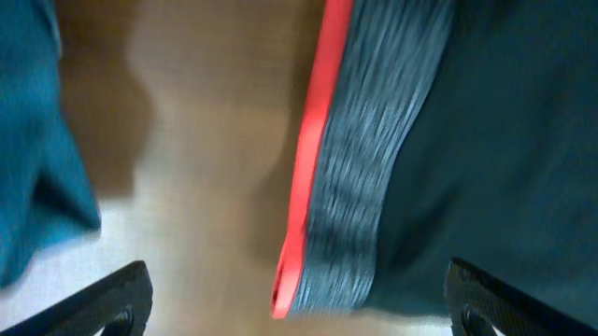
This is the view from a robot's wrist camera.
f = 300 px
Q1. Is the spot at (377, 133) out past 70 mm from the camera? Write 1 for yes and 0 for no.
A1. 1

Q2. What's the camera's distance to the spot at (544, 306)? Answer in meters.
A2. Around 0.06 m.

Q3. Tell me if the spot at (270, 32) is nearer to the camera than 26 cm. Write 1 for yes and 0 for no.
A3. 1

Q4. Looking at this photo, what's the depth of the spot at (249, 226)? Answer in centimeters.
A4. Close to 17 cm.

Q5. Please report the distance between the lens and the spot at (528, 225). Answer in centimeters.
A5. It's about 17 cm away.

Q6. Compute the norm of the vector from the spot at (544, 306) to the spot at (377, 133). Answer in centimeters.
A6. They're about 9 cm apart.

